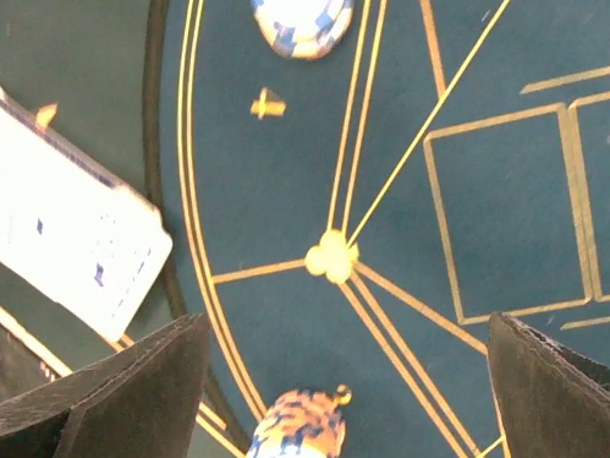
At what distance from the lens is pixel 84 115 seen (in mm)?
277

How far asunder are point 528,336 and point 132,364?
86mm

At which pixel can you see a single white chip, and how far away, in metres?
(302, 3), 0.228 metres

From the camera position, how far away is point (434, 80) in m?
0.233

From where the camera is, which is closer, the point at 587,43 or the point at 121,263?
the point at 587,43

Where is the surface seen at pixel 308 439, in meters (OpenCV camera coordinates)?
(0.002, 0.089, 0.221)

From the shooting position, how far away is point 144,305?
0.285 metres

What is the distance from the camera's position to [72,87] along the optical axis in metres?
0.276

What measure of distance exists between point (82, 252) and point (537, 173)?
217mm

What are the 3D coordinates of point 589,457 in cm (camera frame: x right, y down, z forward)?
(4.7, 3.8, 8.2)

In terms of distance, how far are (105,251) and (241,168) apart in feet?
0.254

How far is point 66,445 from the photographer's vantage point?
7.7 cm

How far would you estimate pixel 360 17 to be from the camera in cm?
23.6

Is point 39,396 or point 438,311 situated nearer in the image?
point 39,396

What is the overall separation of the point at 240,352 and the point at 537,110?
0.183 meters

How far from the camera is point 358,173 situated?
24.7 centimetres

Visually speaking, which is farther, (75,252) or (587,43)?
(75,252)

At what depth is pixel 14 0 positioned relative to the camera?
27.6cm
